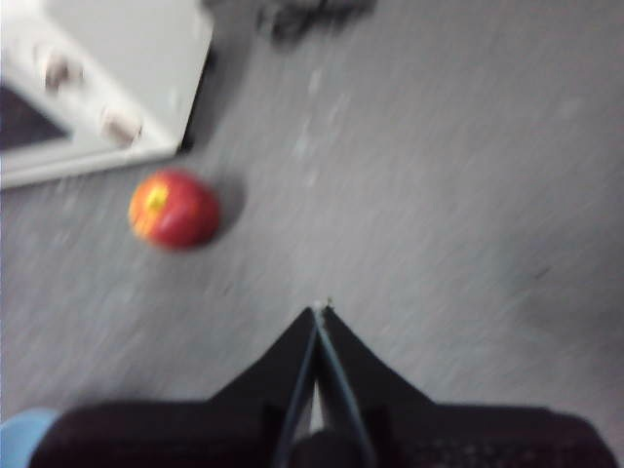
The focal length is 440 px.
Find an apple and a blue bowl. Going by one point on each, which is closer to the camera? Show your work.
Apple: pixel (174, 210), depth ≈ 37.5 cm
Blue bowl: pixel (22, 435), depth ≈ 33.5 cm
Comparison: 33.5 < 37.5
Closer: blue bowl
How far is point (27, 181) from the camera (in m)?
0.544
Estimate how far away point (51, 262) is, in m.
0.484
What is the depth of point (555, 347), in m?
0.282
